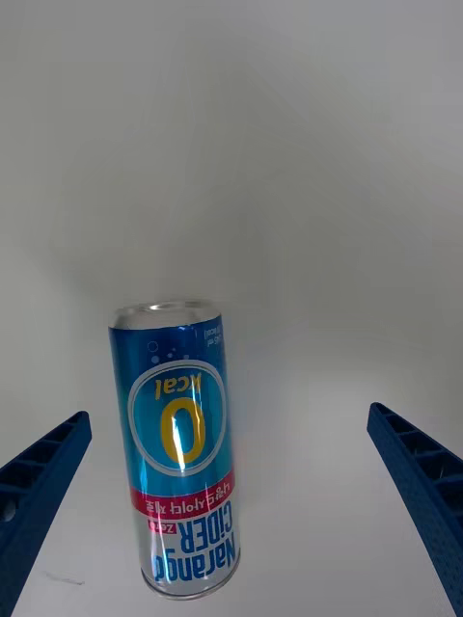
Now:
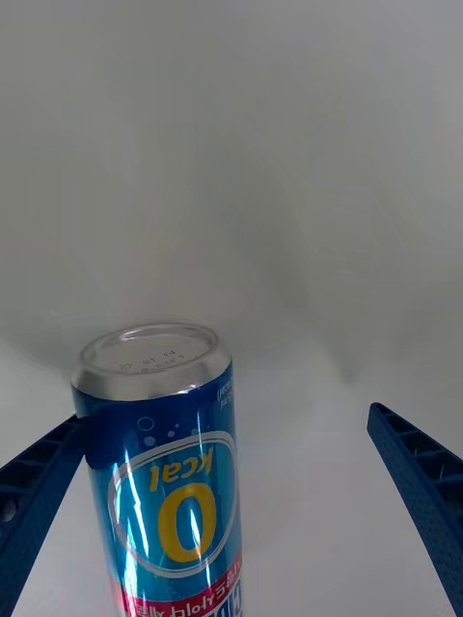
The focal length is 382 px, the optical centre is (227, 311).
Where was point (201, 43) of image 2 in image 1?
[202, 108]
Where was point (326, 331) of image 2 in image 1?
[300, 305]
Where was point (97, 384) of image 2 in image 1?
[124, 322]
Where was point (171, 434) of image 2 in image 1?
[169, 355]
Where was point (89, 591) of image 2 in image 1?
[119, 534]
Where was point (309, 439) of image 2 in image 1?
[293, 397]
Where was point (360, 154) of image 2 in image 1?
[314, 171]
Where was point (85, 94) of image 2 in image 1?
[129, 145]
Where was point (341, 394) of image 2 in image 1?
[317, 358]
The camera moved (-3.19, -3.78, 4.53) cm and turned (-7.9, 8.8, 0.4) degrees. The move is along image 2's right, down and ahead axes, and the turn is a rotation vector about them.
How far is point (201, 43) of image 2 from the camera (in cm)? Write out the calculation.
Same point in image 1: (202, 108)
Lens distortion: small
Corrected for the turn = (202, 108) rotated by (7.9, -8.8, -0.4) degrees = (135, 29)
Disparity in x = 135 - 201 = -66 px
Pixels from centre = 135 - 227 = -92 px
Depth = (focal length * move right - pixels from centre * move ahead) / disparity = (382 * (-3.19) - (-92) * 4.53) / (-66) = (-1218.58 - (-416.76)) / (-66) = -801.82 / (-66) = 12.1 cm
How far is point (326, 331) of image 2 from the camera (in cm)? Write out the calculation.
Same point in image 1: (300, 305)
Lens distortion: small
Corrected for the turn = (300, 305) rotated by (7.9, -8.8, -0.4) degrees = (241, 252)
Disparity in x = 241 - 326 = -85 px
Pixels from centre = 241 - 227 = 14 px
Depth = (focal length * move right - pixels from centre * move ahead) / disparity = (382 * (-3.19) - 14 * 4.53) / (-85) = (-1218.58 - 63.42) / (-85) = -1282 / (-85) = 15.1 cm
